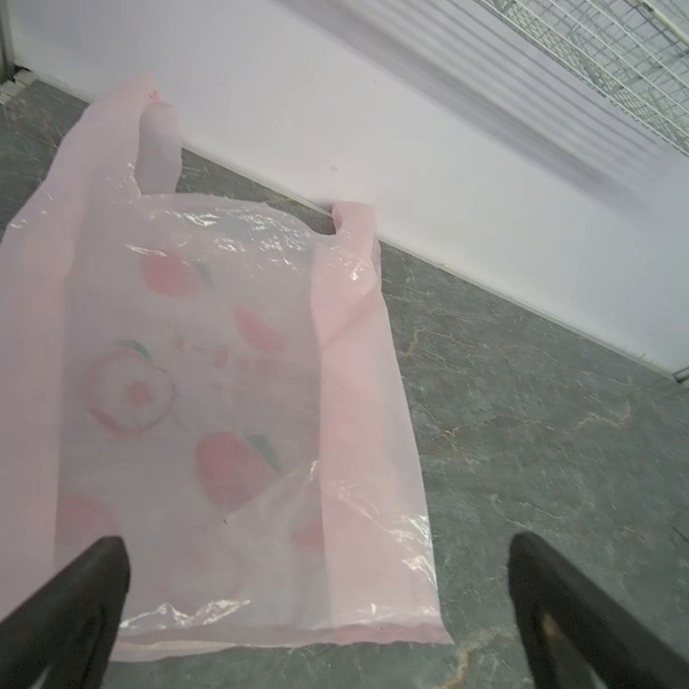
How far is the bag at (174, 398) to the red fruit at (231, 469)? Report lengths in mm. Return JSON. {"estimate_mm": 70}
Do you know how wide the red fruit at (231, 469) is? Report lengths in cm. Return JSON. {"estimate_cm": 4.7}
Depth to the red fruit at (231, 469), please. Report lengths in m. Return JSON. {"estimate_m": 0.297}
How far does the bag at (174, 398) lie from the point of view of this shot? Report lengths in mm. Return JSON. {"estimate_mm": 307}
